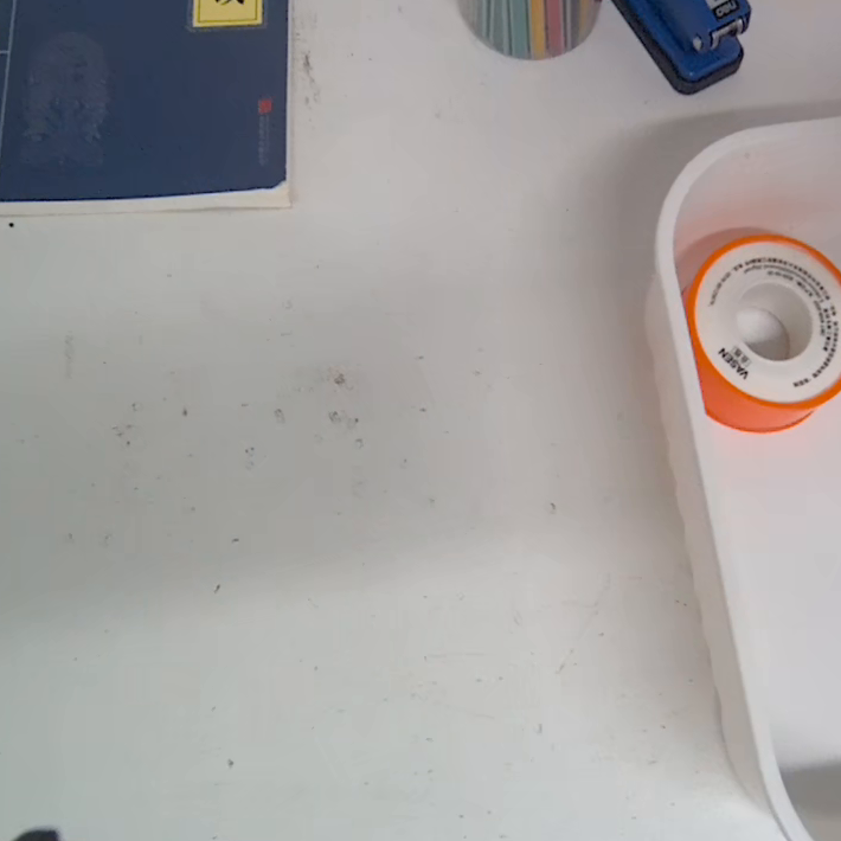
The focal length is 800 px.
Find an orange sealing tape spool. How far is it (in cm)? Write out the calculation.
Position in the image: (768, 299)
Opposite edges: (758, 234), (793, 424)
Size in the image = √((793 − 758)² + (424 − 234)²) = 193 px
Physical size ≈ 7.1 cm
Depth = focal length × physical size / size in the image = 800 × 7.1 / 193 = 29.4 cm
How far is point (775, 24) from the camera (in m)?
0.378
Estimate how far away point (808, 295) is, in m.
0.311
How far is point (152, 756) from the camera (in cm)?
28.3
